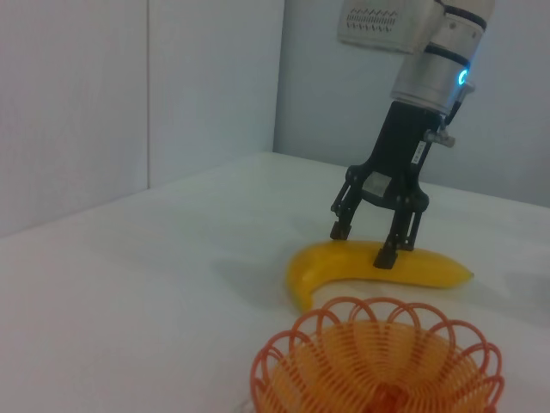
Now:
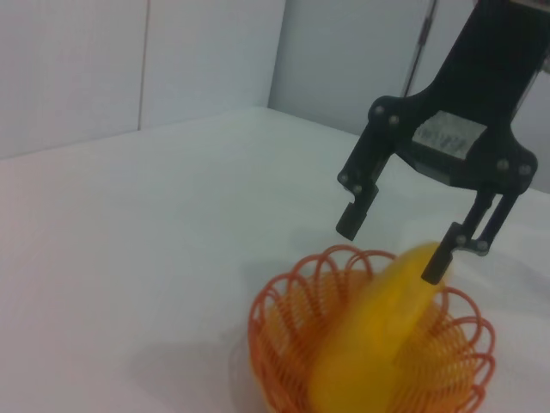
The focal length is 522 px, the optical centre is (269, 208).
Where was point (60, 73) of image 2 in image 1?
[67, 144]
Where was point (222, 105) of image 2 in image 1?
[226, 154]
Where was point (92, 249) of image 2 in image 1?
[104, 312]
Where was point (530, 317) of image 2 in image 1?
[545, 340]
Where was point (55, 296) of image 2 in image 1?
[69, 362]
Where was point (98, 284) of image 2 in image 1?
[111, 346]
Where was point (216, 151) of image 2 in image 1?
[223, 200]
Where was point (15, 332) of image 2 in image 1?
[33, 402]
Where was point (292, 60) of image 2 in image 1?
[291, 104]
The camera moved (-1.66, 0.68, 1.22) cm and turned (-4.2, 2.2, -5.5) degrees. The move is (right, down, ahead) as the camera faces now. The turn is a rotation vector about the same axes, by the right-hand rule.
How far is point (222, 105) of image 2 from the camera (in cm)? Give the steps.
Same point in image 1: (226, 154)
Lens distortion: small
Without the rotation = (226, 154) rotated by (4.2, -2.2, 5.5) degrees = (213, 110)
Parallax in x = 213 − 222 = -9 px, too small to triangulate
Estimated depth ≈ 85.9 cm
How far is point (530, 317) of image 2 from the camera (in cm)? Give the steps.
Same point in image 1: (545, 340)
Lens distortion: small
Without the rotation = (545, 340) rotated by (4.2, -2.2, 5.5) degrees = (504, 322)
Parallax in x = 504 − 530 = -26 px
Pixels from centre = 504 − 269 = 235 px
Depth = (focal length × move right − pixels from centre × move ahead) / parallax = (522 × (-1.66) − 235 × 1.22) / (-26) = (-866.52 − 286.7) / (-26) = -1153.22 / (-26) = 44.4 cm
